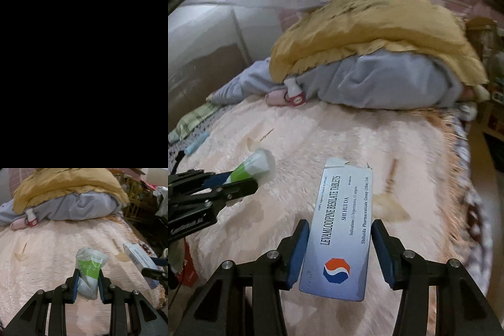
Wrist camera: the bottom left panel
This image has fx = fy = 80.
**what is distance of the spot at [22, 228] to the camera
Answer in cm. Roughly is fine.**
35 cm.

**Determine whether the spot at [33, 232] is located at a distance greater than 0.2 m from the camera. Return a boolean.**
True

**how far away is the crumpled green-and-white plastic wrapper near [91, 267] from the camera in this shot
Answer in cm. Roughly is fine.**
10 cm.

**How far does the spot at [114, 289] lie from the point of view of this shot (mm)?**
70 mm.

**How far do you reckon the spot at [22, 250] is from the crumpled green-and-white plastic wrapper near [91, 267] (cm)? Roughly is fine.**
32 cm.

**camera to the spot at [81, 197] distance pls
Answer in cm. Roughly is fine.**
26 cm.

